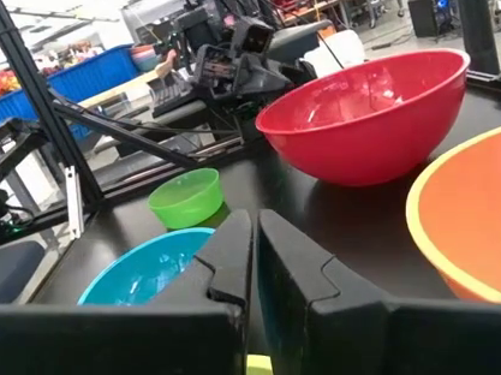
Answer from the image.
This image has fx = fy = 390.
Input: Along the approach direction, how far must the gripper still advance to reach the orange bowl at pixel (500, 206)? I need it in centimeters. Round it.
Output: 16 centimeters
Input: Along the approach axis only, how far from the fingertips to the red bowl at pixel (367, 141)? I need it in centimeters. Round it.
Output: 28 centimeters
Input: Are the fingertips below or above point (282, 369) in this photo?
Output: above
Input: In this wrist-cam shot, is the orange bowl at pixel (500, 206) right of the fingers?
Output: yes
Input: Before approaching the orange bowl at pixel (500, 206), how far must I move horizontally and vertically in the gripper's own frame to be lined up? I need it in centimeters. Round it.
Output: 20 centimeters to the right and 7 centimeters down
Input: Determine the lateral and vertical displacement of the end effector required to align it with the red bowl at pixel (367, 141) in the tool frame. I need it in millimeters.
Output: 147 millimeters to the right and 63 millimeters down
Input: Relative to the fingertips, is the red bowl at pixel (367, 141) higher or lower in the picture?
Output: higher
